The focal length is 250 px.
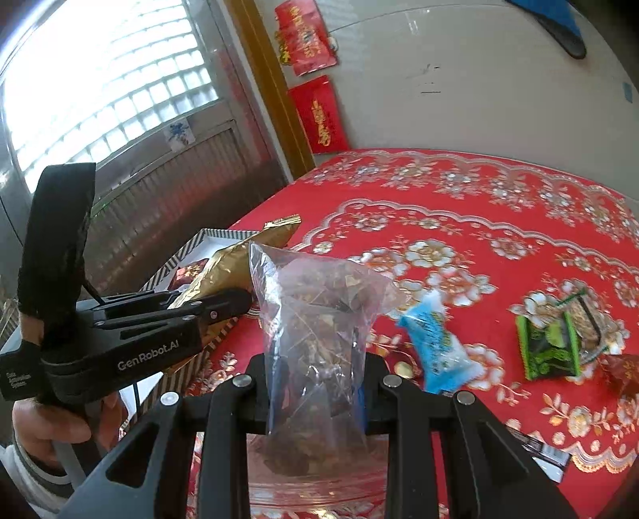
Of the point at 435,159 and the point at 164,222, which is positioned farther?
the point at 164,222

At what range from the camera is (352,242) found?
32.9cm

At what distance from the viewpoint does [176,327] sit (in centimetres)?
9.5

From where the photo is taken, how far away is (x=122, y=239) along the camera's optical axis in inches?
19.13

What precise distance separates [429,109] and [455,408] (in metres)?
0.640

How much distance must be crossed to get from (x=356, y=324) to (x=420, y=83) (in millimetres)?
618

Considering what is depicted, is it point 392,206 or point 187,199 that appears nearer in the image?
point 392,206

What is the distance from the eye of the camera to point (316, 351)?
3.57 inches

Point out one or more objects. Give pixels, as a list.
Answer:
- glass-block window (108, 80)

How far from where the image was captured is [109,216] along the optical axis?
0.443m

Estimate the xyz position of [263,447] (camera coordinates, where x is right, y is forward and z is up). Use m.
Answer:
(-0.020, 0.074, -0.068)

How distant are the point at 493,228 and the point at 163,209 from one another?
721 mm

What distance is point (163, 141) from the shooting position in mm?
488

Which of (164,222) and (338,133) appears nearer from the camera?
(164,222)

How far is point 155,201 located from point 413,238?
0.616 m

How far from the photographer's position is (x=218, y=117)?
1.910 ft

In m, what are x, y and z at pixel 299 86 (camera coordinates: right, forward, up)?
(-0.056, 0.628, 0.587)

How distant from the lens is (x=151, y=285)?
0.371m
